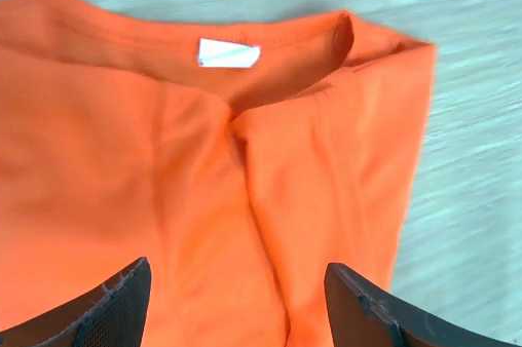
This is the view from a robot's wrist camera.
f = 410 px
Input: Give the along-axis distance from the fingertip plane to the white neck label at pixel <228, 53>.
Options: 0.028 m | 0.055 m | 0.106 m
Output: 0.106 m
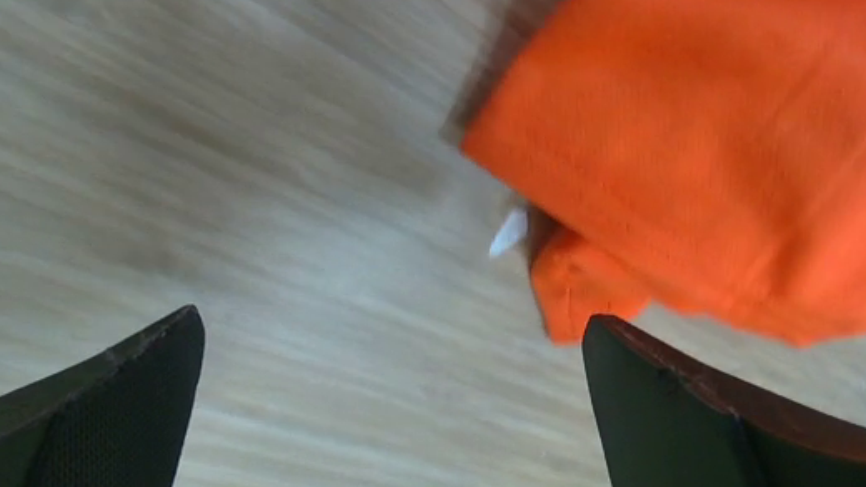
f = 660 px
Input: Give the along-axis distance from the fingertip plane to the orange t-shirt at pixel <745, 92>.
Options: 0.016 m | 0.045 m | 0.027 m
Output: 0.045 m
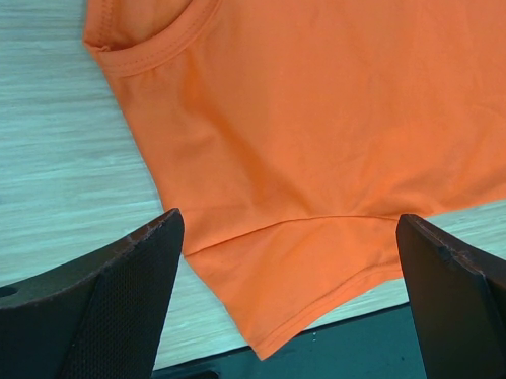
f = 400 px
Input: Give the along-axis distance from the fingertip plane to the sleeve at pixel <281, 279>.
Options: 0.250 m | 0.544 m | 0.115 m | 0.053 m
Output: 0.053 m
